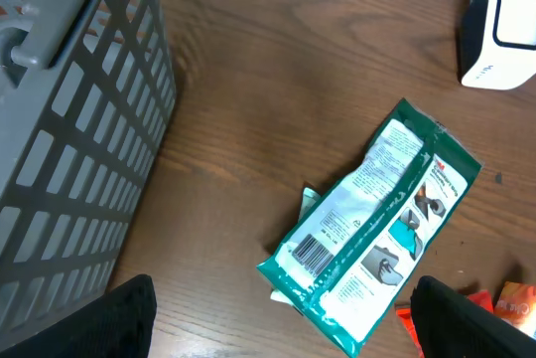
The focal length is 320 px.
> If the camera image is displayed rotated a half-turn, which side, left or right, would the barcode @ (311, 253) be on relative to the orange packet @ (527, 303)?
Right.
> If someone meant to list the barcode and the orange packet @ (527, 303) from right to left but mistakenly went left to right, which would they name first, the orange packet @ (527, 303) or the barcode?
The barcode.
